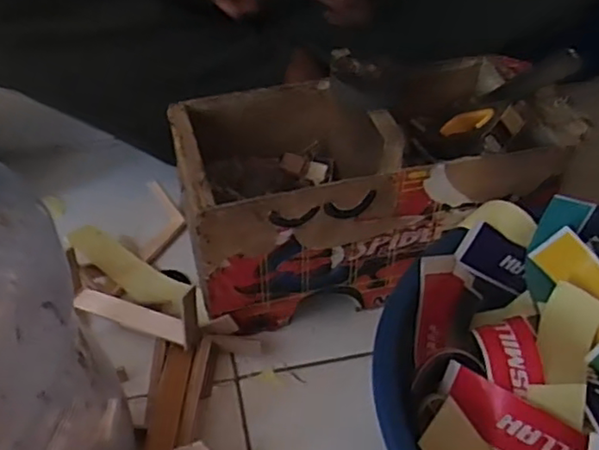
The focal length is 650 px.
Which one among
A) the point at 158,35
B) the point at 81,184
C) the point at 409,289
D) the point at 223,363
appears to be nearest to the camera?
the point at 409,289

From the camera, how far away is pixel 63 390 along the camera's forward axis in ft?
1.233

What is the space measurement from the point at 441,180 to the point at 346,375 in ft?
0.663

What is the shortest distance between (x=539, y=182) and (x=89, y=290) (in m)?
0.449

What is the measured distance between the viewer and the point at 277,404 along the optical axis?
588 mm

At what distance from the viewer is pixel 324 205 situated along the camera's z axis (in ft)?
1.799

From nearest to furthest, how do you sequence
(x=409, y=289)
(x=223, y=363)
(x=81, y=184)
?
(x=409, y=289) < (x=223, y=363) < (x=81, y=184)

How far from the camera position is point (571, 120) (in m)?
0.602

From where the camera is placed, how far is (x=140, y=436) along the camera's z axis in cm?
53.3

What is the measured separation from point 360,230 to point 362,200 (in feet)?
0.120

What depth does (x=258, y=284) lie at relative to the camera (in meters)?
0.593

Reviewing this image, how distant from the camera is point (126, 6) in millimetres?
656

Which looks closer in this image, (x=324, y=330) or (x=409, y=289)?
(x=409, y=289)

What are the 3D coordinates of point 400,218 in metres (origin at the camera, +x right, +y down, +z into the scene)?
(0.092, -0.006, 0.588)

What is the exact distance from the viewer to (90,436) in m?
0.415

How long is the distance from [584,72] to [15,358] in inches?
37.10

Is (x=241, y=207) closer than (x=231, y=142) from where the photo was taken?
Yes

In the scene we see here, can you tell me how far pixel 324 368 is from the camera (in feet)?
2.019

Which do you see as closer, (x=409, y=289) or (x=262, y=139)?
(x=409, y=289)

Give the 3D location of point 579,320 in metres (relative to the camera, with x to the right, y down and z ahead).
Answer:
(0.229, 0.078, 0.531)

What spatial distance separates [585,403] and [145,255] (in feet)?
1.495

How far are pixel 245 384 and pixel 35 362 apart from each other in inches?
11.47

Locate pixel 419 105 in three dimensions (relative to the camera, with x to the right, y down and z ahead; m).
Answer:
(0.133, -0.132, 0.717)
